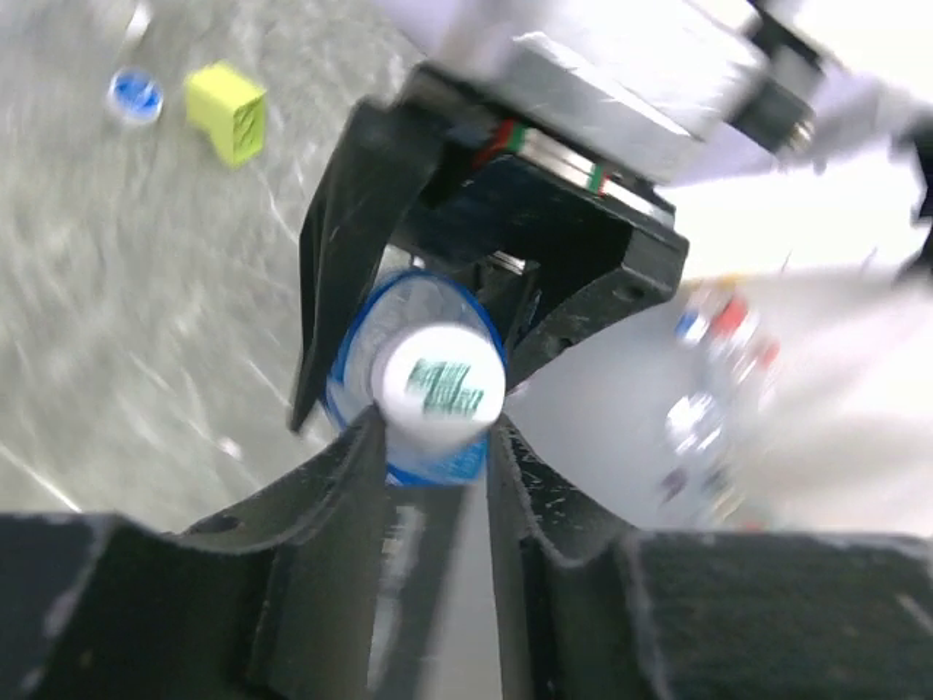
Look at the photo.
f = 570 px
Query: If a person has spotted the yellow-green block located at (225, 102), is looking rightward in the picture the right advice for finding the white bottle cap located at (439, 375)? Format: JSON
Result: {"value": "yes"}
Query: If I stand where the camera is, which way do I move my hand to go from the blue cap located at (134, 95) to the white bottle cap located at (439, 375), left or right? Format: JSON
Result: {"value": "right"}
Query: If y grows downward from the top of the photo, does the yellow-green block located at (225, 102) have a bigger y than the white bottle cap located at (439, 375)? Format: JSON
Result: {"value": "no"}
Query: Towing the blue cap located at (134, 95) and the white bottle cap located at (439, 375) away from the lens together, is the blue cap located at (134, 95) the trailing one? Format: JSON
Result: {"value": "no"}
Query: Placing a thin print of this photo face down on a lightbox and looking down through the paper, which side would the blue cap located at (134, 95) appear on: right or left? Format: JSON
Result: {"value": "right"}
